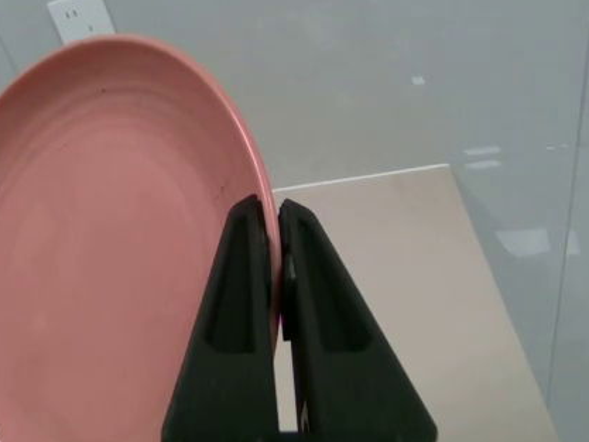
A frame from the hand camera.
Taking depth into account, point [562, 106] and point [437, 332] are 391 millimetres apart.
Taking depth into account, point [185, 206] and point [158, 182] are 14 millimetres apart.
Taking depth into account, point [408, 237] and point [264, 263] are 492 millimetres apart.
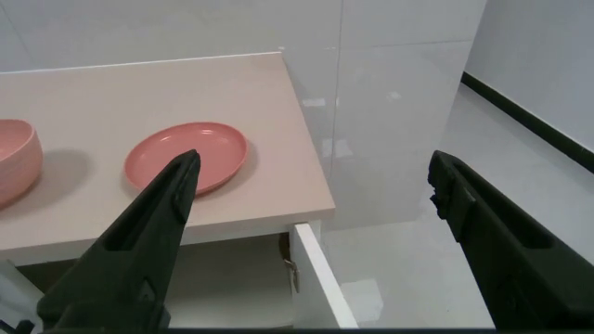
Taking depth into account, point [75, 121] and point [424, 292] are 1113 millimetres apart.
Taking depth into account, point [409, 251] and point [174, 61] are 1028 millimetres apart.
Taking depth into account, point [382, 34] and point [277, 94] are 426 millimetres apart.
